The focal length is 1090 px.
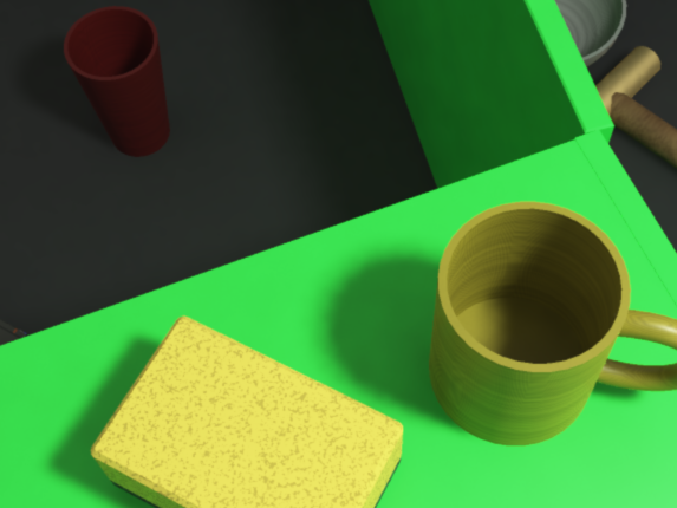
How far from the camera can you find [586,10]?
914 millimetres

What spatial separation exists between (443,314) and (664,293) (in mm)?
129

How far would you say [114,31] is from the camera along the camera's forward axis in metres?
0.819

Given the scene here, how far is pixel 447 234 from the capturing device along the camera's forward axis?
0.469m

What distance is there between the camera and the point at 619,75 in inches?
34.06

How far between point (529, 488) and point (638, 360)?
0.232 feet

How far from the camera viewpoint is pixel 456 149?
29.58 inches

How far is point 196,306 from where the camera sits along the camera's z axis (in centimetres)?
45.7

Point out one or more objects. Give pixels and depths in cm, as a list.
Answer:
- mug (541, 314): 44.5 cm
- sponge (247, 444): 38.8 cm
- cup (129, 93): 79.1 cm

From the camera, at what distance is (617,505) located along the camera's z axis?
41.1 centimetres

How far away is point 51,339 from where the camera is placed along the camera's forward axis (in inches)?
17.78

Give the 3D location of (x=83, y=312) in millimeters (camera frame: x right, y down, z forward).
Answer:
(-189, 43, 809)

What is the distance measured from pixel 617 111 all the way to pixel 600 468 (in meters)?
0.491

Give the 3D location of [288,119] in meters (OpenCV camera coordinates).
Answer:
(-0.040, -0.109, 0.886)

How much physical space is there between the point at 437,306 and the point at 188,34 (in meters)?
0.610
